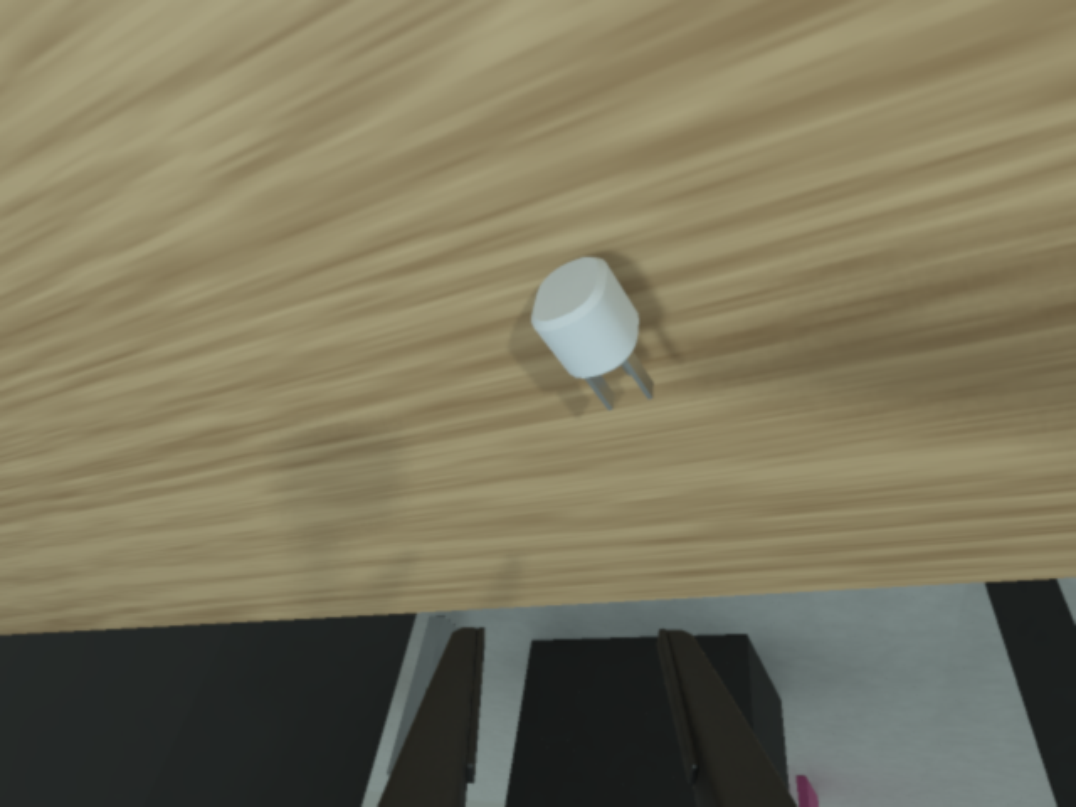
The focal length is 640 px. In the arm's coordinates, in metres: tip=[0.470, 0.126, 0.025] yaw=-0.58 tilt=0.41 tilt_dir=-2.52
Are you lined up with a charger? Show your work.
Charger: at (590, 325)
Spot straight below the gripper: (603, 373)
Gap right in the image ~ -0.005 m
Gap up in the image ~ 0.016 m
Image right, in the arm's axes = (cos(yaw), sin(yaw)) = (cos(-0.58), sin(-0.58)) = (0.836, -0.548)
Image up, in the arm's axes = (-sin(yaw), cos(yaw)) = (0.548, 0.836)
Move = gap right * image right + gap up * image up = -0.005 * (0.836, -0.548) + 0.016 * (0.548, 0.836) = (0.005, 0.016) m
Goal = tip + move = (0.470, 0.126) + (0.005, 0.016) = (0.475, 0.142) m
Length of the move = sqrt(0.005**2 + 0.016**2) = 0.017 m
Lined up (within 0.02 m)? 0.017 < 0.02, so yes
